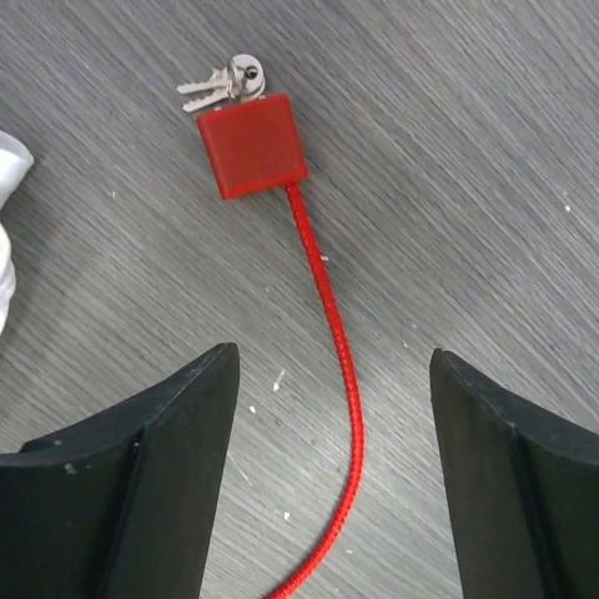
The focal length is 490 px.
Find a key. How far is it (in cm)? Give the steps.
Location: (237, 81)
Edges: (193, 93), (262, 72)
Size in the image = √((262 - 193)² + (93 - 72)²) = 72 px
True size ≈ 2.8 cm
Depth = focal length · true size / size in the image = 490 · 2.8 / 72 = 19.1 cm
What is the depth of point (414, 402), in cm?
22.2
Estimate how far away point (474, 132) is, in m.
0.20
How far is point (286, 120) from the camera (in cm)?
17.4
